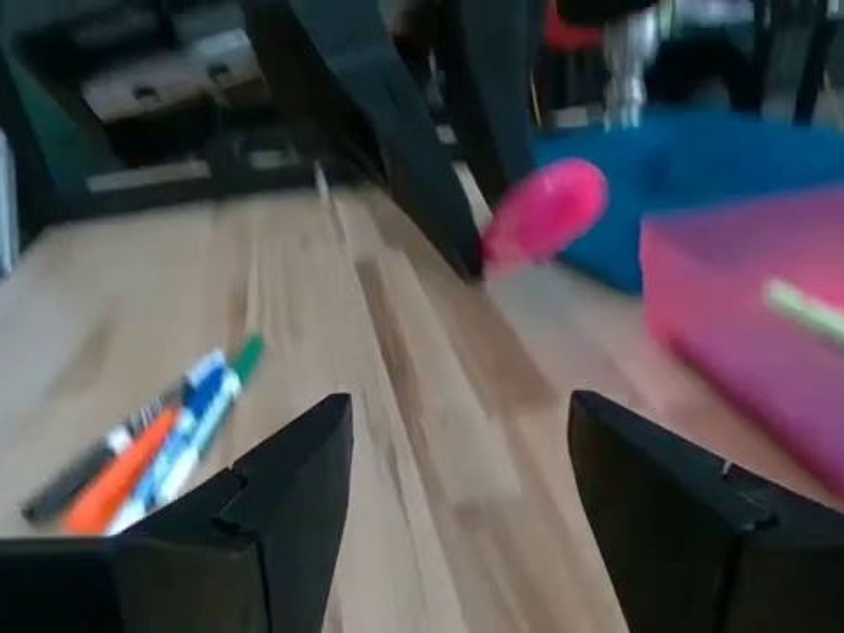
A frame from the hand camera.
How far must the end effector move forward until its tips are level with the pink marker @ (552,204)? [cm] The pink marker @ (552,204) is 1.6 centimetres ahead.
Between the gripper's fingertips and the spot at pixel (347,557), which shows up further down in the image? The spot at pixel (347,557) is further down in the image.
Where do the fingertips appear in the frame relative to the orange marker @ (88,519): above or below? In the frame, the fingertips are above the orange marker @ (88,519).
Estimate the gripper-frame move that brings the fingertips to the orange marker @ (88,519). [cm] The gripper should go 15.7 centimetres to the left, 12.0 centimetres down and 11.0 centimetres forward.
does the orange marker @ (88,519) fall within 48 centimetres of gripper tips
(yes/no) Yes.
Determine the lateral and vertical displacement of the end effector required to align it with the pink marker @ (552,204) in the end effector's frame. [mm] The in-plane displacement from the gripper axis to the pink marker @ (552,204) amounts to 16 millimetres to the right and 37 millimetres up.
